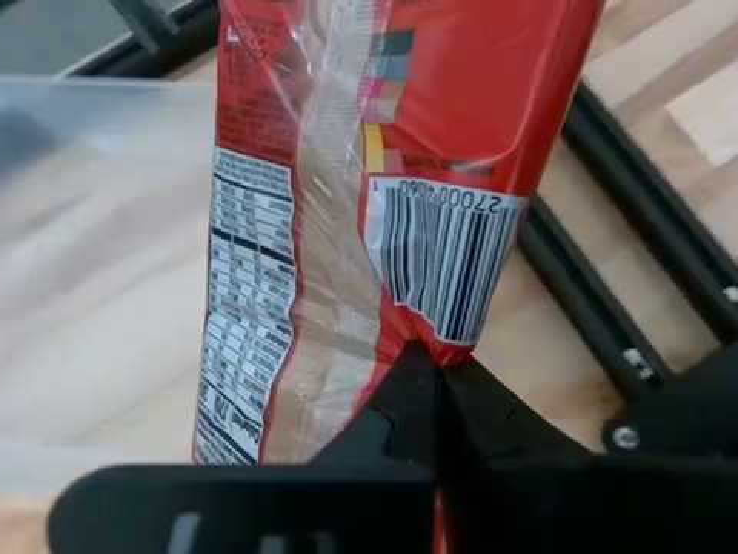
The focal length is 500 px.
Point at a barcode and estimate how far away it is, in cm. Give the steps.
Position in the image: (442, 236)
Edge pixels: (424, 315), (449, 185)
Apparent size = √((449 - 424)² + (315 - 185)²) = 132 px
Real size ≈ 2.6 cm
Depth = focal length × real size / apparent size = 500 × 2.6 / 132 = 9.8 cm
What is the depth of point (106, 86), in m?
0.276
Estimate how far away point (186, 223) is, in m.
0.260
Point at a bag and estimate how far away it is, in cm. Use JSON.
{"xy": [394, 99], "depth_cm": 10.2}
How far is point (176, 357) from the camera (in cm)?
24.1
